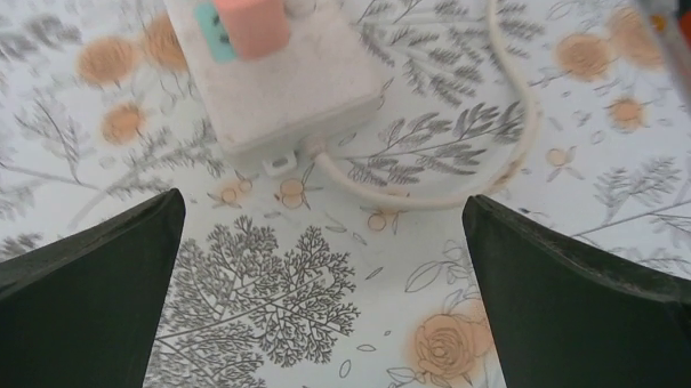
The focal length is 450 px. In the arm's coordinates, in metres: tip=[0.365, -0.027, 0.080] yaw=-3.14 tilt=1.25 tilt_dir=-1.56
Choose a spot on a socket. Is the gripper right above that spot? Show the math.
Socket: pixel (316, 86)
Going straight down, the gripper lands at: (325, 239)
Gap right in the image ≈ -0.005 m
Gap up in the image ≈ 0.063 m
Image right, in the arm's axes = (cos(yaw), sin(yaw)) = (cos(-3.14), sin(-3.14)) = (-1.000, -0.002)
Image up, in the arm's axes = (-sin(yaw), cos(yaw)) = (0.002, -1.000)
Move = gap right * image right + gap up * image up = -0.005 * (-1.000, -0.002) + 0.063 * (0.002, -1.000) = (0.005, -0.063) m
Goal = tip + move = (0.365, -0.027) + (0.005, -0.063) = (0.370, -0.090) m
Distance to move = sqrt(0.005^2 + (-0.063)^2) = 0.063 m
Lined up (within 0.02 m)? 0.063 >= 0.02, so no
